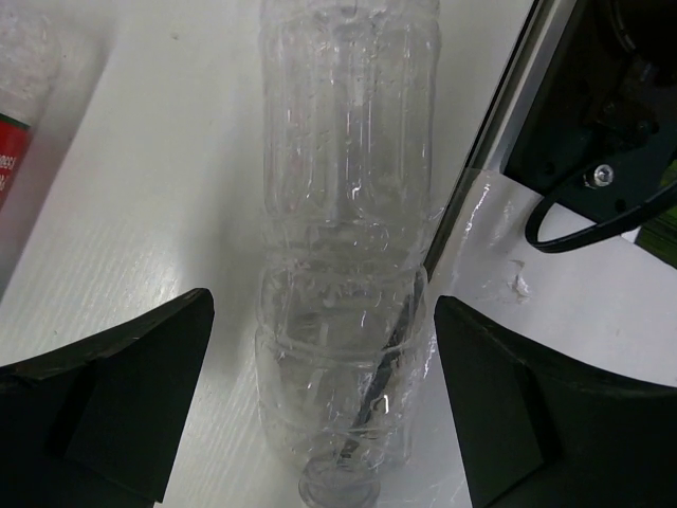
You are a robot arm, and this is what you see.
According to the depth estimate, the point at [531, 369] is 8.0 centimetres from the camera.
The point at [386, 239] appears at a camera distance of 18.8 centimetres.
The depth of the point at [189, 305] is 13.2 centimetres.
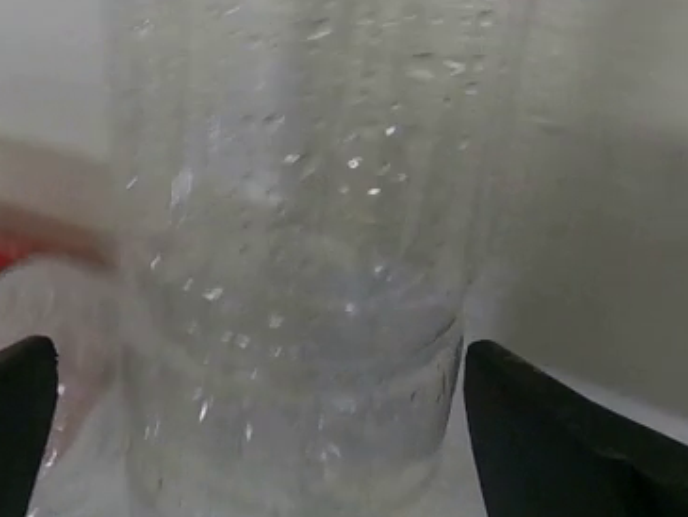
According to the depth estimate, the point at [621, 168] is 13.2 centimetres from the camera.
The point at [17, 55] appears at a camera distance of 18.4 centimetres.
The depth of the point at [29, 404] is 13.0 centimetres.
